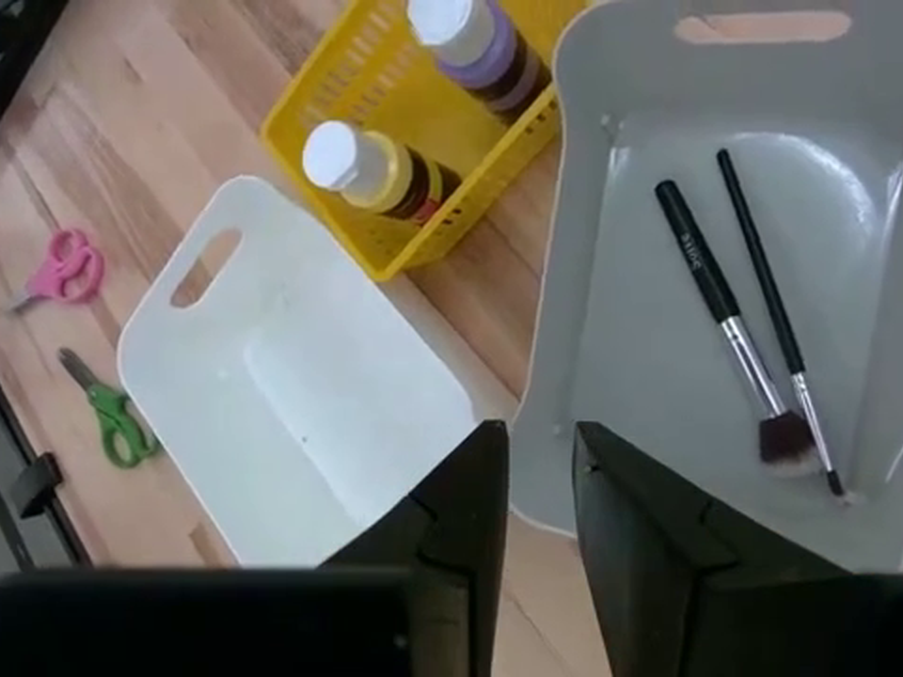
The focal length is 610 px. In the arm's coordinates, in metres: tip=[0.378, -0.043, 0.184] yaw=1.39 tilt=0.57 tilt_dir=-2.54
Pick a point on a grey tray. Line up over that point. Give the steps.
Grey tray: at (634, 378)
Spot straight below the gripper: (677, 395)
Error right in the image ≈ -0.020 m
Error up in the image ≈ 0.007 m
Image right, in the arm's axes = (cos(yaw), sin(yaw)) = (cos(1.39), sin(1.39)) = (0.180, 0.984)
Image up, in the arm's axes = (-sin(yaw), cos(yaw)) = (-0.984, 0.180)
Move = error right · image right + error up · image up = -0.020 · (0.180, 0.984) + 0.007 · (-0.984, 0.180) = (-0.010, -0.018) m
Target = tip + move = (0.378, -0.043) + (-0.010, -0.018) = (0.368, -0.061) m
Distance to move = √((-0.010)² + (-0.018)²) = 0.021 m
Lined up already (within 0.02 m)? 0.021 ≥ 0.02, so no
